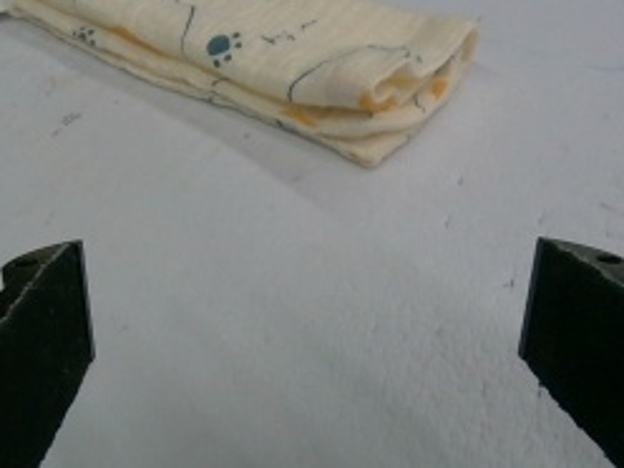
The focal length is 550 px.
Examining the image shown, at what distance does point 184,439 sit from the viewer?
14.1cm

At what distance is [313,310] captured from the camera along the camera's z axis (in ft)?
0.54

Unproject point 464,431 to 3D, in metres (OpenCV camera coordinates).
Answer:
(0.037, 0.049, 0.139)

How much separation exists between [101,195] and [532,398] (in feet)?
0.52

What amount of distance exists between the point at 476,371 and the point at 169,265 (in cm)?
9.8

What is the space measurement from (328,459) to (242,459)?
0.02 m

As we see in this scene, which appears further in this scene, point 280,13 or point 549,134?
point 280,13

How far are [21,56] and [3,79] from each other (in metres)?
0.02

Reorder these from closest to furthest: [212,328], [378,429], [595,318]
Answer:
[595,318], [378,429], [212,328]

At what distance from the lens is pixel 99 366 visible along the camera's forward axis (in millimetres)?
156

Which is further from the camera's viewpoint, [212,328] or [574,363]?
[212,328]

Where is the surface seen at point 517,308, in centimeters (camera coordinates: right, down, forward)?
(5.7, 2.1, 16.0)

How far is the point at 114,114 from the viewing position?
231mm

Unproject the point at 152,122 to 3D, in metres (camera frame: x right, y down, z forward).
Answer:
(-0.068, -0.047, 0.225)

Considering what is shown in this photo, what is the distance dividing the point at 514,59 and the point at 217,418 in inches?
7.18

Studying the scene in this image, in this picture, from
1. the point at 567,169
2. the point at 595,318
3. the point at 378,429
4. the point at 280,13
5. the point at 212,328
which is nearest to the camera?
the point at 595,318

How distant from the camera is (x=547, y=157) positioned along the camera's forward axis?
19.6 centimetres

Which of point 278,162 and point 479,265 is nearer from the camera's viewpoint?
point 479,265

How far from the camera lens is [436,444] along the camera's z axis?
0.14 m

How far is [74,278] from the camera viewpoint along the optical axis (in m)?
0.09

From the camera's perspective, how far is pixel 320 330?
0.522 ft

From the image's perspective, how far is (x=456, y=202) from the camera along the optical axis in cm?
18.6

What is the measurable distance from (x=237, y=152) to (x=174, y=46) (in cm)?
5.5
